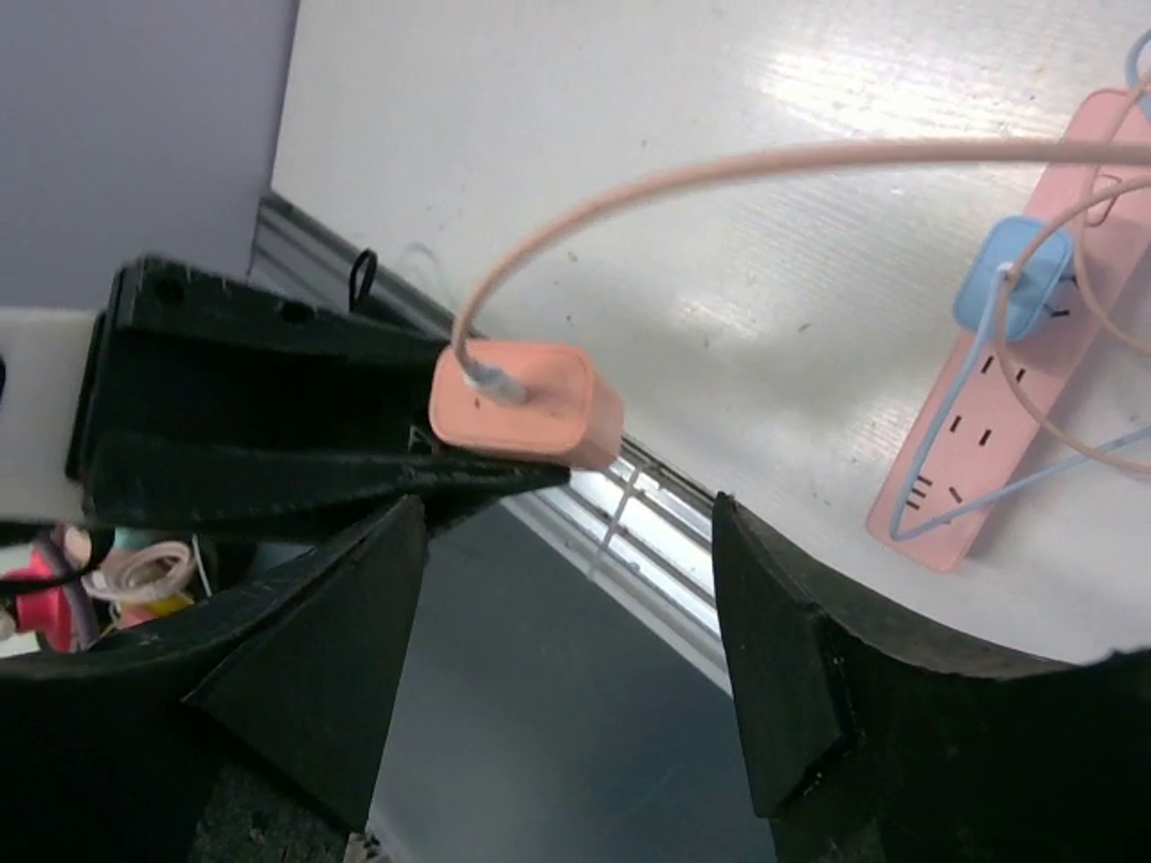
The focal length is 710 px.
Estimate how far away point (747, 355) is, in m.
0.392
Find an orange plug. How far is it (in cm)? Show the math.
Position in the image: (569, 421)
Edge pixels: (520, 458), (537, 344)
Apparent size = √((537 - 520)² + (458 - 344)²) = 115 px
Actual size ≈ 2.8 cm
Depth = focal length · actual size / apparent size = 710 · 2.8 / 115 = 17.3 cm
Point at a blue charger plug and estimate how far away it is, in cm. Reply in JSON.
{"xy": [1049, 268], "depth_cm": 24.0}
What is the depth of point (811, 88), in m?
0.352
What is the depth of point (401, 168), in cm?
56.1
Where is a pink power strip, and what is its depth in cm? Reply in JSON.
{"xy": [984, 439], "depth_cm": 29.7}
